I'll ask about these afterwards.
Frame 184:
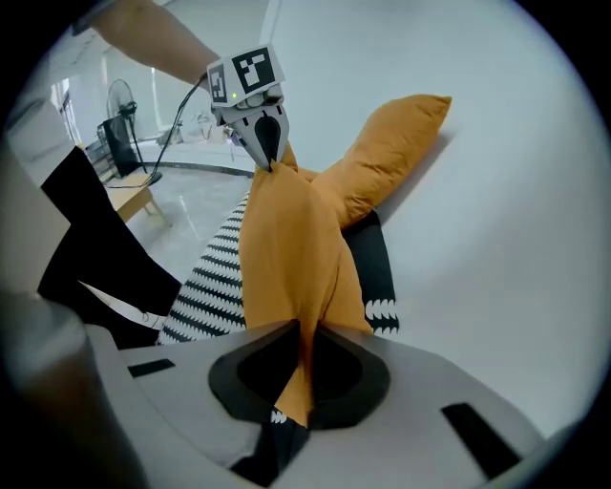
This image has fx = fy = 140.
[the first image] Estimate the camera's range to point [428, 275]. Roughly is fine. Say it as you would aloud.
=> twenty-five centimetres
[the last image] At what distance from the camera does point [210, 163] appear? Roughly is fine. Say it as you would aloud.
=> one hundred fifty-three centimetres
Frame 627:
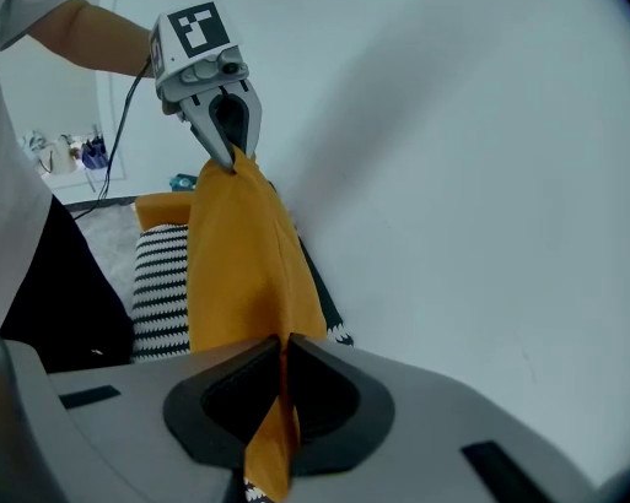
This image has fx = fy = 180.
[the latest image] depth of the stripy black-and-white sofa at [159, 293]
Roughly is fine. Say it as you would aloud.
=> fifty-seven centimetres
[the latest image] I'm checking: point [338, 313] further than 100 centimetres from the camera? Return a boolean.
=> false
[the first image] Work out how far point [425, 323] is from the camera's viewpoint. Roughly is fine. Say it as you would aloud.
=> twenty-two centimetres
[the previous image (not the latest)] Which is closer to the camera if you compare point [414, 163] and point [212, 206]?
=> point [414, 163]
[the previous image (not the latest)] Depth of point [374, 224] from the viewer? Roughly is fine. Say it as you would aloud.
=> forty-nine centimetres
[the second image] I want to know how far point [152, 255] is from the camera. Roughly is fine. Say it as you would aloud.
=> sixty-five centimetres
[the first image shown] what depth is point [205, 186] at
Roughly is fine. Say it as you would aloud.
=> one hundred forty centimetres
